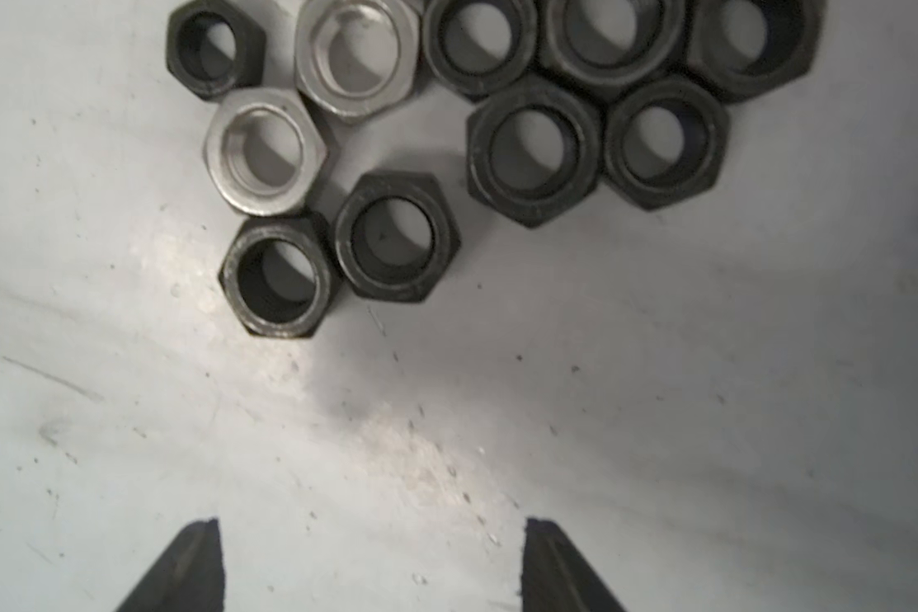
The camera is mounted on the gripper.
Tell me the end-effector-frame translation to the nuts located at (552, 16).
It's 1.2 inches right, 3.0 inches up and 1.7 inches forward.

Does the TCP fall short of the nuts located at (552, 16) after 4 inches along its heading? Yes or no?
no

